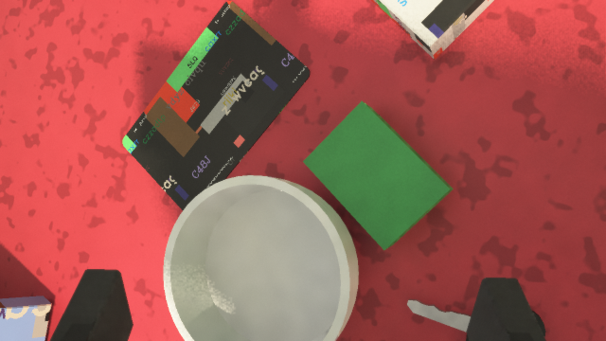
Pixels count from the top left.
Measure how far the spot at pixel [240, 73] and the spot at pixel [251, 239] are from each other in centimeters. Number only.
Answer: 7
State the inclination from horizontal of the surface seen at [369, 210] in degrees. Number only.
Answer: 0
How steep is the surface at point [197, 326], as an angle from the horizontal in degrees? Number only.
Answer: 88
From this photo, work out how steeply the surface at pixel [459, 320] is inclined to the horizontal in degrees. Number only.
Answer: 0
